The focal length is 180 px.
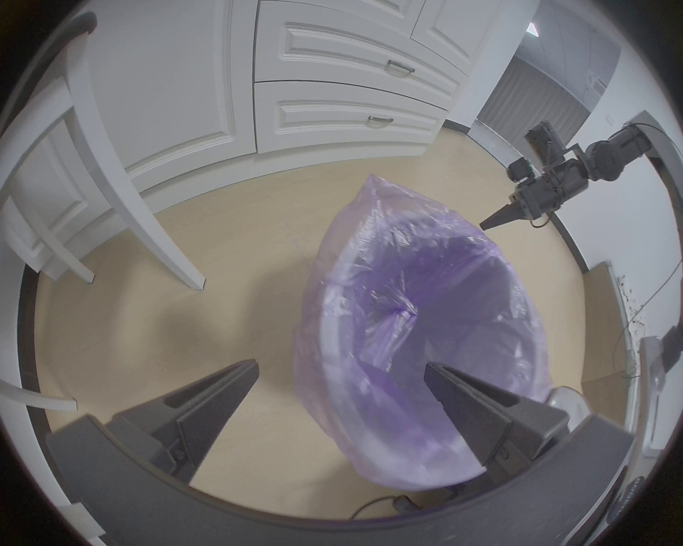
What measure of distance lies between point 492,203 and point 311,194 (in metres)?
0.965

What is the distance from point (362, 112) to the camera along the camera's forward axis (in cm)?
44.5

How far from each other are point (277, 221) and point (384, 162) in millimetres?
520

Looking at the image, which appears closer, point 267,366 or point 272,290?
point 267,366

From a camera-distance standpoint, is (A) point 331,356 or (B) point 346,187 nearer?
(A) point 331,356

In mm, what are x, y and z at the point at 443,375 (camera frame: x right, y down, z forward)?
(50, 49, 75)

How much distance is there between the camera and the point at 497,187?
3.147 feet

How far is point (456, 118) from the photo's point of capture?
1.358 m

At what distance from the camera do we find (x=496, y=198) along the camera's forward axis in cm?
84.1

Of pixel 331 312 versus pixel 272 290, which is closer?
pixel 331 312

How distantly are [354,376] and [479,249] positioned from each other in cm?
17.5

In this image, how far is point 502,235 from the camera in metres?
0.648

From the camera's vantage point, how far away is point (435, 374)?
0.082 m

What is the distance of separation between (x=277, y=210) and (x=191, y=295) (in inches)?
10.99

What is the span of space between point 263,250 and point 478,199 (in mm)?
985

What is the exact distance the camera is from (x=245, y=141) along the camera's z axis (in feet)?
1.186

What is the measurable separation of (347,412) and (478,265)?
0.615ft

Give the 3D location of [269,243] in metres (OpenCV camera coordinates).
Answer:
(-0.161, -0.068, 0.394)

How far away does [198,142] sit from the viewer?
0.960 feet

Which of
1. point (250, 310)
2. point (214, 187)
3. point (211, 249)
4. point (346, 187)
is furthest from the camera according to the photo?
point (346, 187)

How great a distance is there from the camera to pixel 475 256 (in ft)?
0.548

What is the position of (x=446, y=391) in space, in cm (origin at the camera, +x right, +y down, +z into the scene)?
(5.0, 5.6, 7.1)

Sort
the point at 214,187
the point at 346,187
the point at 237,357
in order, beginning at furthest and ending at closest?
the point at 346,187, the point at 214,187, the point at 237,357
